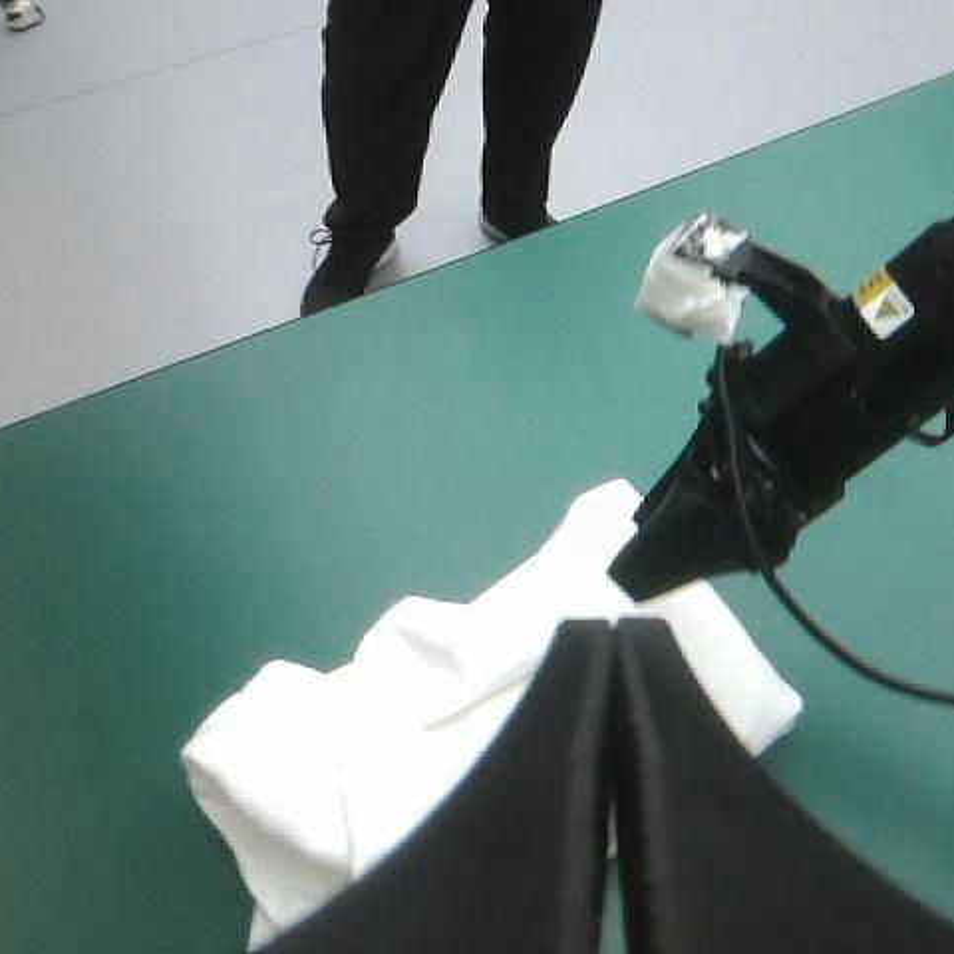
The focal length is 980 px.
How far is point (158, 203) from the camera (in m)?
1.827
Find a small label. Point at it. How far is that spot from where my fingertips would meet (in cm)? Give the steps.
Where the fingertips would meet: pixel (623, 686), depth ~ 12.0 cm
Small label: pixel (885, 309), depth ~ 36.2 cm
Forward = object depth - fingertip depth = 36.2 - 12.0 = 24.2 cm
Right of the fingertips ~ 10.0 cm
Down from the fingertips ~ -7.5 cm
Distance = sqrt(forward**2 + right**2 + down**2) = sqrt(24.2**2 + 10.0**2 + (-7.5)**2) = 27.2 cm
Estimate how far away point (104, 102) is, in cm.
199.8
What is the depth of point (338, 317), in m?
0.688
